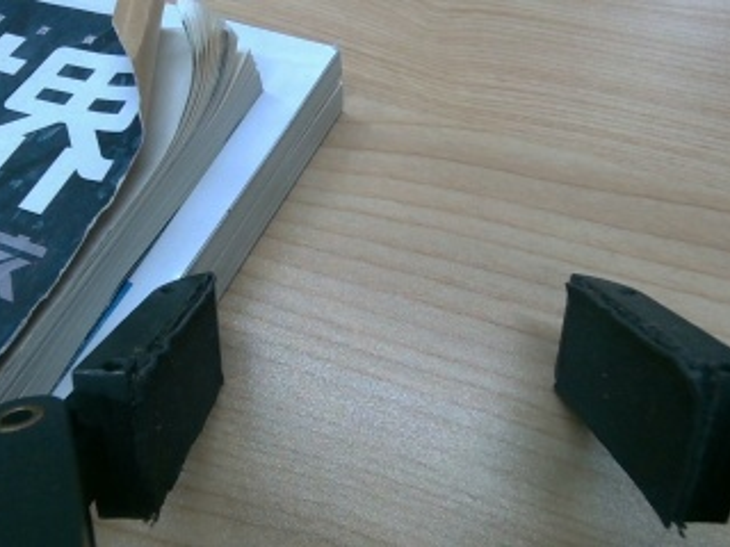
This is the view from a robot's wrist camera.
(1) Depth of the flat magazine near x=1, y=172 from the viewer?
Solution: approx. 3.6 in
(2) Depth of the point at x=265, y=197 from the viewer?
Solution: approx. 4.5 in
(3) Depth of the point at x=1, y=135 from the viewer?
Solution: approx. 3.8 in
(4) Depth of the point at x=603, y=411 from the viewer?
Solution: approx. 3.1 in
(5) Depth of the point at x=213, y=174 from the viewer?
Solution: approx. 4.1 in
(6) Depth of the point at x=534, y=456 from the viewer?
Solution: approx. 3.9 in
